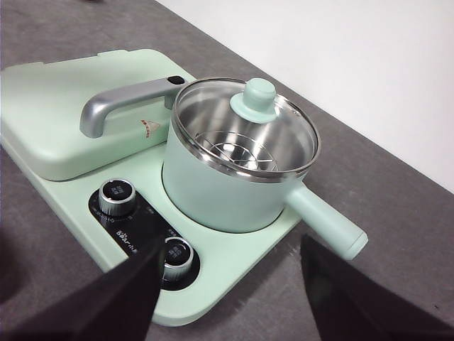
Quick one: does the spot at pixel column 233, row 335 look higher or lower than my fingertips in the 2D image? The spot at pixel column 233, row 335 is lower in the 2D image.
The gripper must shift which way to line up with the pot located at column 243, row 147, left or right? Easy: right.
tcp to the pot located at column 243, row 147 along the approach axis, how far The pot located at column 243, row 147 is 0.269 m ahead.
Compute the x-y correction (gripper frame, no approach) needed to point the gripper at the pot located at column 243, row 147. The gripper should go 0.013 m right and 0.044 m down.
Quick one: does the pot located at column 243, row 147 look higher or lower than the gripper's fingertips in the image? The pot located at column 243, row 147 is higher in the image.
